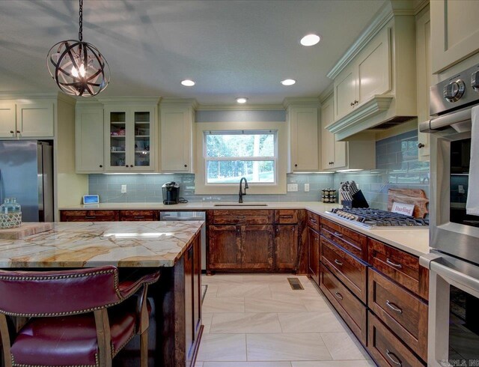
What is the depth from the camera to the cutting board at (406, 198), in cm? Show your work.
Edge pixels: (387, 203), (428, 203)
Actual size across the line of sight ≈ 35.0 cm
Apparent size = 428 - 387 = 41 px
Focal length ≈ 240 px
Distance from the camera = focal length × actual size / apparent size = 240 × 35.0 / 41 = 204.9 cm
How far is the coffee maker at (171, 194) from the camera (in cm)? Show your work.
Edge pixels: (171, 181), (171, 204)
Actual size across the line of sight ≈ 33.2 cm
Apparent size = 204 - 181 = 23 px
Distance from the camera = focal length × actual size / apparent size = 240 × 33.2 / 23 = 346.4 cm
